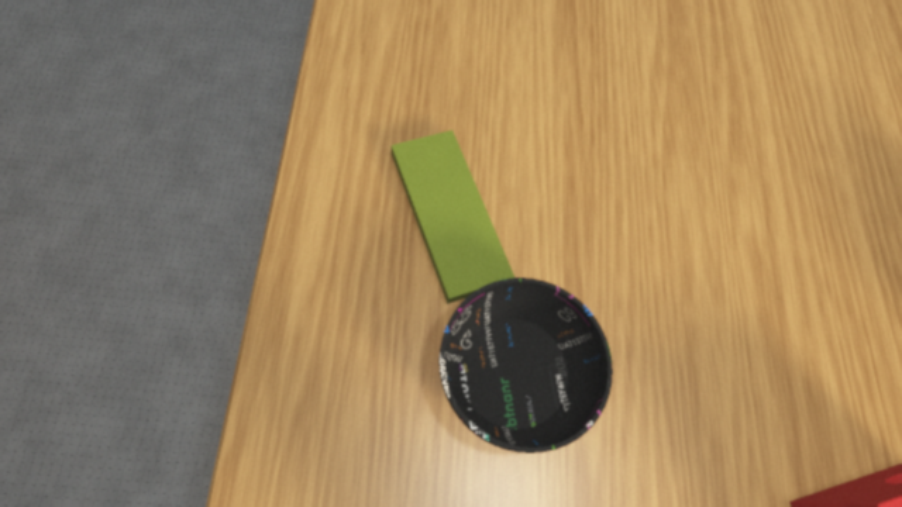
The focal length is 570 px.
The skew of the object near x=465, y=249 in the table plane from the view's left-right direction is 70 deg.
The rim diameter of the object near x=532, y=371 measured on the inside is 69 mm.
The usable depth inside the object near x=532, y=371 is 26 mm.
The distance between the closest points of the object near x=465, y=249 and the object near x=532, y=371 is 8 mm.
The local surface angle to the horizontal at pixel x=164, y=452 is 0 deg.
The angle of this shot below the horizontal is 67 deg.
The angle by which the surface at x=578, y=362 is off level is 57 deg.
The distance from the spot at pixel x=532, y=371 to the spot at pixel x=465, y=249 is 65 mm.
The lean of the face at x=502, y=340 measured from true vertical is 90 deg.
